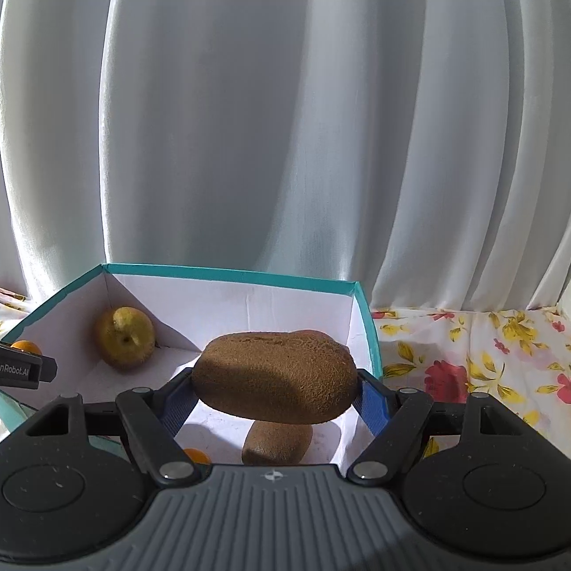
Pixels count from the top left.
Query: Please tell me how long the large brown kiwi @ (299, 377) is. Give it in m. A rough figure will do.
Result: 0.06 m.
Query: How wide is the large brown kiwi @ (299, 377) from the gripper's point of view (m)? A rough figure will do.
Result: 0.04 m.
Query: I need the actual distance from the box @ (194, 305) to the large brown kiwi @ (299, 377), not the on-screen one. Give it in m. A rough figure will do.
Result: 0.24 m.
Query: nearer the camera? the box @ (194, 305) or the large brown kiwi @ (299, 377)
Result: The large brown kiwi.
